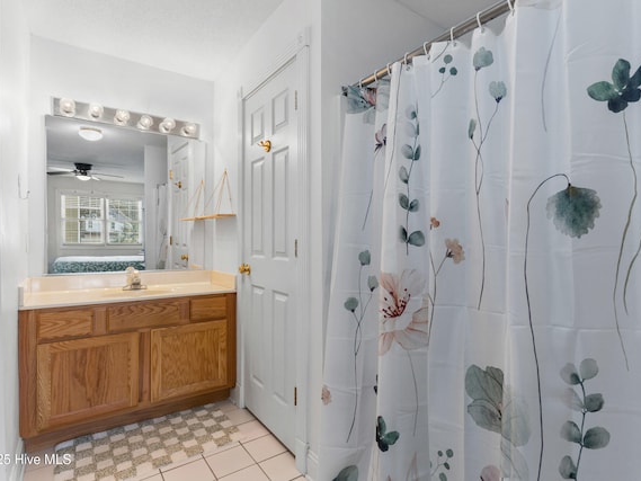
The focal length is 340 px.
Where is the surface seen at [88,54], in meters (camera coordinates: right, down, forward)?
(-1.61, -1.30, 2.43)

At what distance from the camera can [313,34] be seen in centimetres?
165

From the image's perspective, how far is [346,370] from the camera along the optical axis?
1.44 m

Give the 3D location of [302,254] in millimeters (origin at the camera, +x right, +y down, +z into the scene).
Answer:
(-90, 69, 1745)

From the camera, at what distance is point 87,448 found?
6.42 feet

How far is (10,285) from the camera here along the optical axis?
1616 millimetres

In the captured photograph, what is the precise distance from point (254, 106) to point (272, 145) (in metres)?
0.41

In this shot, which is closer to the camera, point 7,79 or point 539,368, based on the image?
point 539,368

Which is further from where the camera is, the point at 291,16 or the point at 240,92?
the point at 240,92

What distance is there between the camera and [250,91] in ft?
7.40

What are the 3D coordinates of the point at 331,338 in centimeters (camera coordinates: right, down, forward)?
(5, 42, 147)

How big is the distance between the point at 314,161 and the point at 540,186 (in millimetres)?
1026

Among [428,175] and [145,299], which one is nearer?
[428,175]

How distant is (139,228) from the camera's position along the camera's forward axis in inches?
104

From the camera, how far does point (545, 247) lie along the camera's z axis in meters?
0.87

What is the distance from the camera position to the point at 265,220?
2.12 metres

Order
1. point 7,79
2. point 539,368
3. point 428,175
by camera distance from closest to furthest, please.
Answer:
point 539,368, point 428,175, point 7,79

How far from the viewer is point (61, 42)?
7.64ft

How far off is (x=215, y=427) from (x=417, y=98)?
2.18 meters

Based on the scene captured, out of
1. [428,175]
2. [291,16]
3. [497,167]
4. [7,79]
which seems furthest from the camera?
[291,16]

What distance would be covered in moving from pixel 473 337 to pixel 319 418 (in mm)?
910

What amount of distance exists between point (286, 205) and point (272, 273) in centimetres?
43

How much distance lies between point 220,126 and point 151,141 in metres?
0.53
